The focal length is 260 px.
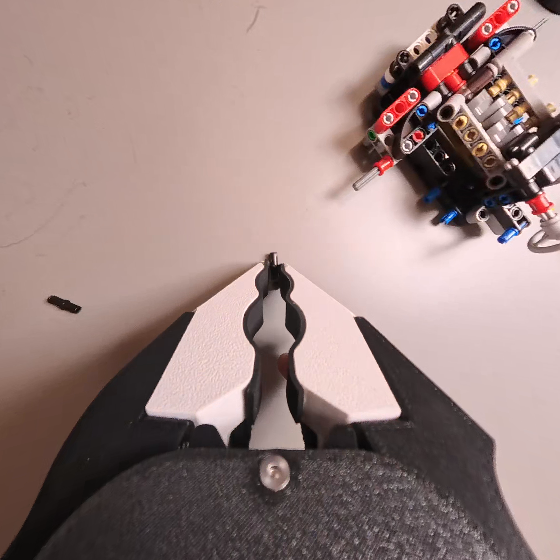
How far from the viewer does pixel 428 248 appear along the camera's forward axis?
0.533 ft

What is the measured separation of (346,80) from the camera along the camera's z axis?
0.156 metres

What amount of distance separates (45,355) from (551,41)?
1.150ft

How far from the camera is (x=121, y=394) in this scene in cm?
6.6

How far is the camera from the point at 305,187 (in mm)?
157

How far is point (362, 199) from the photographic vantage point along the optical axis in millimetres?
159

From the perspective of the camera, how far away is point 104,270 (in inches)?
5.93

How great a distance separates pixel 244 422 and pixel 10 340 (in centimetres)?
14.4

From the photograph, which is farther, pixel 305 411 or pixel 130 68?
pixel 130 68

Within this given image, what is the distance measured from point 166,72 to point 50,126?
7.1cm

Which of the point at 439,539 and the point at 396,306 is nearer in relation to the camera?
the point at 439,539

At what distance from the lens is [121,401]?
6.4 centimetres

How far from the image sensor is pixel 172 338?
0.273ft

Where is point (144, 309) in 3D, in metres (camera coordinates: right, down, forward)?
(-0.080, 0.017, 0.153)

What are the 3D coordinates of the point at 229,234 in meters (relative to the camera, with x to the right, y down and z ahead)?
(-0.030, -0.027, 0.155)

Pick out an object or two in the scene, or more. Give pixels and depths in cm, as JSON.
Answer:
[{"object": "half-built lego model", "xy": [470, 124], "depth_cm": 12.6}]

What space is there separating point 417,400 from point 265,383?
10.7 cm

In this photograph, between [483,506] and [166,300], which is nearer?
[483,506]
